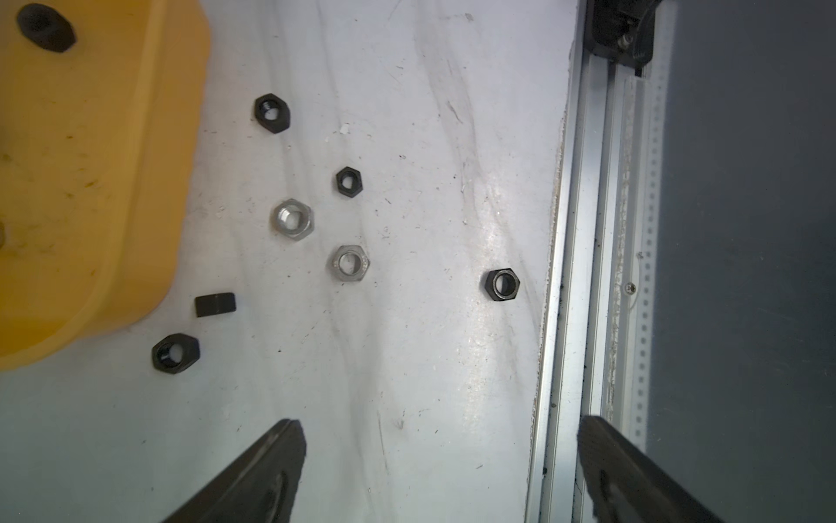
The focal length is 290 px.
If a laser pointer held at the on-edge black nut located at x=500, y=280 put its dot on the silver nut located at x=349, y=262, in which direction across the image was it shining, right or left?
left
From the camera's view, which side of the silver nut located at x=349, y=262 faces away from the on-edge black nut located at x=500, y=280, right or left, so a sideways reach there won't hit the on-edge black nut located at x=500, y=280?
left
